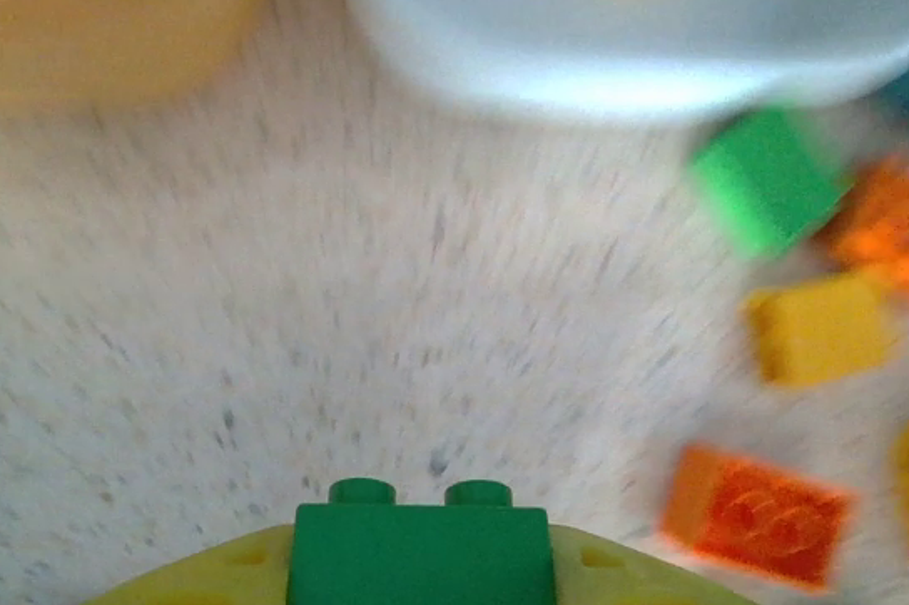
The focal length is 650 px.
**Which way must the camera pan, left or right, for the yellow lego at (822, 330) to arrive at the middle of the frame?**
right

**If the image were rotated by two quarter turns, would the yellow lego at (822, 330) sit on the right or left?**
left

